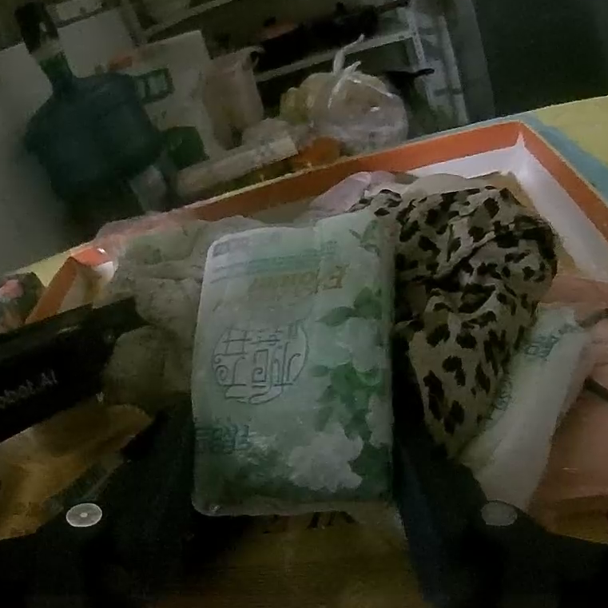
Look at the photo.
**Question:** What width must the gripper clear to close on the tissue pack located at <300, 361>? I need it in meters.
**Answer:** 0.048 meters, roughly.

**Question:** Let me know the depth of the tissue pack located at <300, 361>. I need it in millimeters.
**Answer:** About 111 millimeters from the camera.

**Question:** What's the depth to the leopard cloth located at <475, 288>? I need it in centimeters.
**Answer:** I'd say 12.3 centimeters.

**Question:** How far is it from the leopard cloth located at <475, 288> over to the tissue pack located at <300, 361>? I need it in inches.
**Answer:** I get 2.0 inches.

